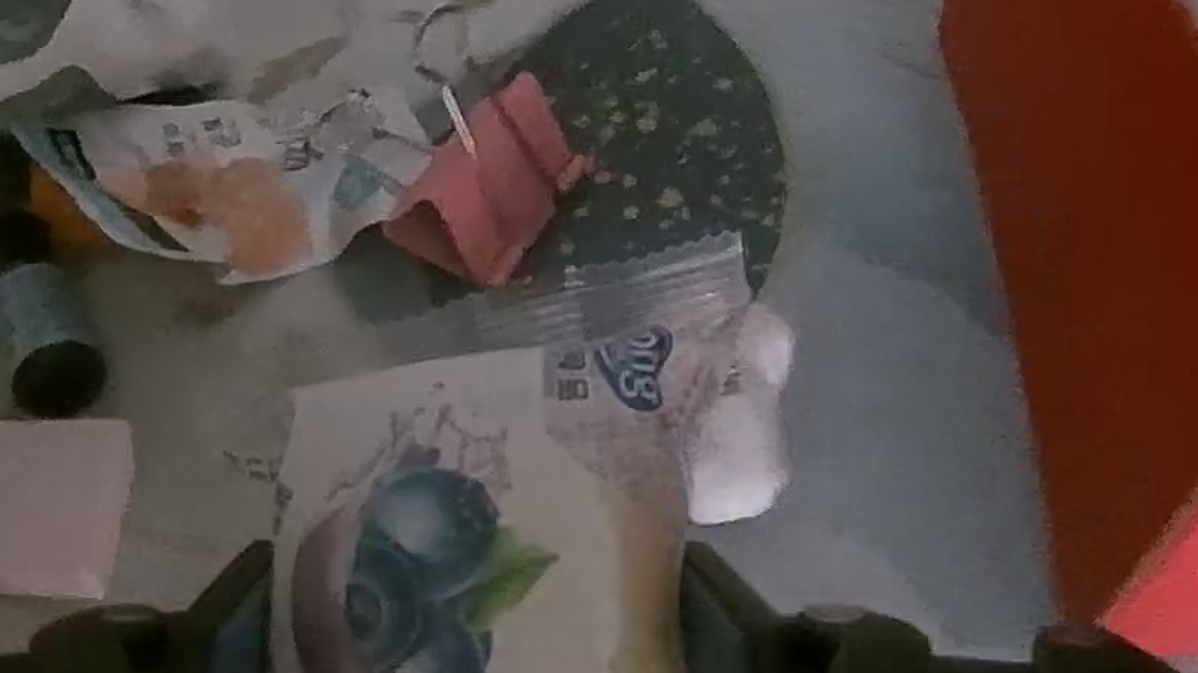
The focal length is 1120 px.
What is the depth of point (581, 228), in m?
0.286
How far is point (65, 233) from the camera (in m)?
0.287
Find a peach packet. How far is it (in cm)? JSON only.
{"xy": [207, 195], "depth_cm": 28.1}
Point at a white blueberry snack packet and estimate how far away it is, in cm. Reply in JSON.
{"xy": [419, 568], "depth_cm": 12.7}
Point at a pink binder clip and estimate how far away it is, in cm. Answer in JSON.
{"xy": [492, 195], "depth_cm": 27.5}
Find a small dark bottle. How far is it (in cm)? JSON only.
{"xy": [36, 314], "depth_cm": 26.0}
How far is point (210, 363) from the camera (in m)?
0.267
